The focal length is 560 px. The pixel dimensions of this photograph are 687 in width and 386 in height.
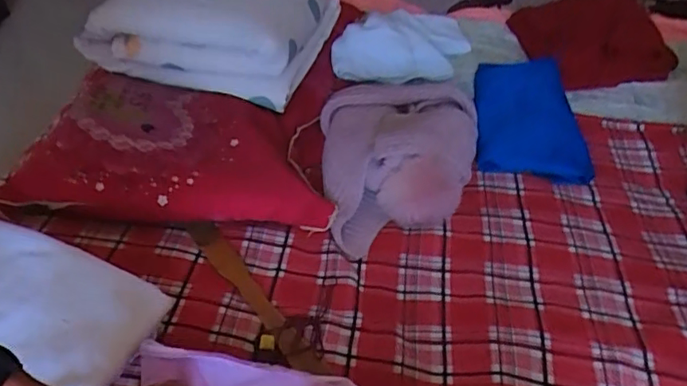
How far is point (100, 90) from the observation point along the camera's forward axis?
2.886ft

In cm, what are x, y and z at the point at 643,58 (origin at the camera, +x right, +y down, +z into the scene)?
(53.7, -24.0, 100.2)

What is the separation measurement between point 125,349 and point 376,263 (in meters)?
0.315

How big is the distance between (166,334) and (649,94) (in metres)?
0.870

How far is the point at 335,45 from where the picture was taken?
1.110 m

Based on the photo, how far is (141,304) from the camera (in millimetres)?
586

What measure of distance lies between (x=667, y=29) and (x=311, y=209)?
0.832m

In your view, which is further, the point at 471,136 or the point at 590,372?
the point at 471,136

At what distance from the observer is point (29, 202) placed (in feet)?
2.366

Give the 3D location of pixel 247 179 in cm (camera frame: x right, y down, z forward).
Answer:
(-12.2, -1.7, 71.3)

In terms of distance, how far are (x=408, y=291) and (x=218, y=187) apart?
0.273 m

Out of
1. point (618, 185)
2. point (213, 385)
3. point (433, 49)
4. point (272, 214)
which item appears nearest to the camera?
point (213, 385)

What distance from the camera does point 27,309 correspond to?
1.867 ft

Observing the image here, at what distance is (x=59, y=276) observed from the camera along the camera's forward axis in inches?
22.95

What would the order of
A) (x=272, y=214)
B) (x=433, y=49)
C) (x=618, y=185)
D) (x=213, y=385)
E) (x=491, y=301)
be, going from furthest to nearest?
(x=433, y=49) > (x=618, y=185) > (x=272, y=214) > (x=491, y=301) > (x=213, y=385)

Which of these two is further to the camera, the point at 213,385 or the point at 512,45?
the point at 512,45

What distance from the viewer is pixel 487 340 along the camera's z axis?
23.96 inches

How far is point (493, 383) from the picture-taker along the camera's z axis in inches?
22.61

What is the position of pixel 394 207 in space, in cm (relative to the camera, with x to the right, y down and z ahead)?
(7.0, 2.0, 76.5)

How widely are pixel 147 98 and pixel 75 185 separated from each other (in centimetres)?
20.0

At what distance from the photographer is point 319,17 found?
1.107 metres

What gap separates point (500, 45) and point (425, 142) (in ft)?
1.684

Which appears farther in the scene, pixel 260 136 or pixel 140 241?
pixel 260 136
